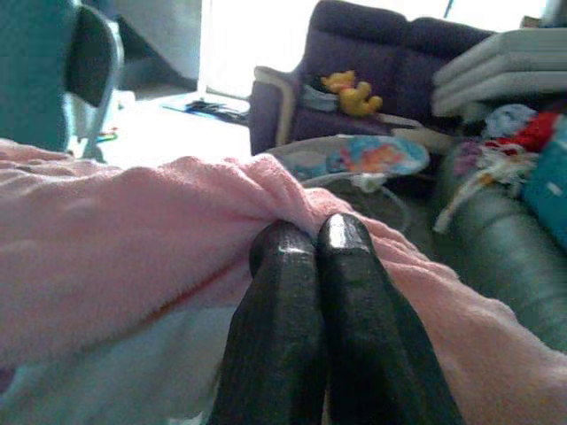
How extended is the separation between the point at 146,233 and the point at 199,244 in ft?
0.055

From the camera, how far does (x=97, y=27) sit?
2.414ft

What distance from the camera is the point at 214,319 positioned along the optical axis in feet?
0.327

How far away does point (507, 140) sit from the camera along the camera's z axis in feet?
3.874

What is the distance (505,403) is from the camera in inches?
3.18

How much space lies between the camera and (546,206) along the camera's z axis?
874mm

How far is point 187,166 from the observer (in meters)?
0.115

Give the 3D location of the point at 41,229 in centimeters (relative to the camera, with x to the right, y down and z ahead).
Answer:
(-7.4, 0.6, 10.9)

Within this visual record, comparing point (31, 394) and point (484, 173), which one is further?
point (484, 173)

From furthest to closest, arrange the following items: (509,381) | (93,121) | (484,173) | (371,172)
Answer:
(371,172) > (484,173) > (93,121) > (509,381)

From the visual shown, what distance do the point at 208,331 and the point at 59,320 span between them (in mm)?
38

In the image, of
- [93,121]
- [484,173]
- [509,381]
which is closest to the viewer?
[509,381]

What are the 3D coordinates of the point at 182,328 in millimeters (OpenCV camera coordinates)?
(-28, 33, 98)

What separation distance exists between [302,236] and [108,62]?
0.793m

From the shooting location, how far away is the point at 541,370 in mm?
82

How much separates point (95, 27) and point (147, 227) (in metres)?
0.818

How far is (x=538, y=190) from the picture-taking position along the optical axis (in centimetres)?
91.5

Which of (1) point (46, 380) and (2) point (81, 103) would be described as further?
(2) point (81, 103)

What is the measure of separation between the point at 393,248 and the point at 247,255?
5.1 cm

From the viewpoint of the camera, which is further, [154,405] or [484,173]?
[484,173]

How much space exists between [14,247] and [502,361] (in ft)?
0.444

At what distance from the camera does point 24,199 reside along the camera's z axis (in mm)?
117

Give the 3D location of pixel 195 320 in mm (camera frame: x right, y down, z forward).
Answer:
(-24, 31, 100)
